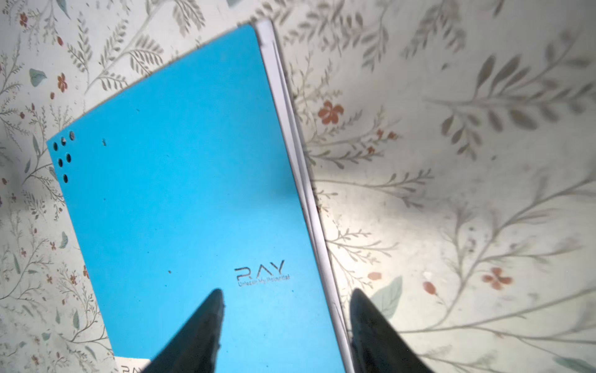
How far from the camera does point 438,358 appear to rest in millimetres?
128

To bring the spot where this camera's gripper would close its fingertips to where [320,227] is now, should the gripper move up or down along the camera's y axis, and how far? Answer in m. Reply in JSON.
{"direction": "up", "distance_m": 0.021}

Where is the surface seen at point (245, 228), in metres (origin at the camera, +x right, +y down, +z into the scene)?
(-0.032, 0.033, 0.156)

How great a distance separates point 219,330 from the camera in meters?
0.073

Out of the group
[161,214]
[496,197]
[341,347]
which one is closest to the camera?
[496,197]

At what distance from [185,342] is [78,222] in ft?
0.752

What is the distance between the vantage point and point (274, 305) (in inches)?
6.23

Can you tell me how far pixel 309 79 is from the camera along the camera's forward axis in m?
0.131

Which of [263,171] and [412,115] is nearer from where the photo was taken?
[412,115]

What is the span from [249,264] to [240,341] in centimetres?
6.4

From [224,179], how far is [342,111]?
0.307 feet

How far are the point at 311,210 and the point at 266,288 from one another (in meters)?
0.067

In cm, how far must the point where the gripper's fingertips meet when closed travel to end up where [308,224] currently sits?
5.8

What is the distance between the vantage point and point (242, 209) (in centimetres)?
15.5

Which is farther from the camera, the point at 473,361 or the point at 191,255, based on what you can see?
the point at 191,255

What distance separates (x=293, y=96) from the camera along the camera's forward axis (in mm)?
137

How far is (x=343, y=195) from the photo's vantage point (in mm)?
135

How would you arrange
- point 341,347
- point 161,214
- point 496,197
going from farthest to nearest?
point 161,214, point 341,347, point 496,197

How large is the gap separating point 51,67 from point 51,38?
0.027 m

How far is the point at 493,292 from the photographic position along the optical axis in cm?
11.4

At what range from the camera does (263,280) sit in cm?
15.8

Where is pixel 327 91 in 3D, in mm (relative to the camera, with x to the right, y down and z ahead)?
(25, -52, 128)

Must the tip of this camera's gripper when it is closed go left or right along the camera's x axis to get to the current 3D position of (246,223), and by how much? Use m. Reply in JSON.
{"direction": "left", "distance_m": 0.029}

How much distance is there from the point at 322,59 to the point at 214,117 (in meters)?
0.082

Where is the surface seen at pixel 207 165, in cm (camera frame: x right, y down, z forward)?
(-6.0, -1.2, 15.7)

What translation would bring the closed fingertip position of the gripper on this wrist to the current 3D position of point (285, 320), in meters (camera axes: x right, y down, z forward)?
(-0.001, 0.047, 0.064)
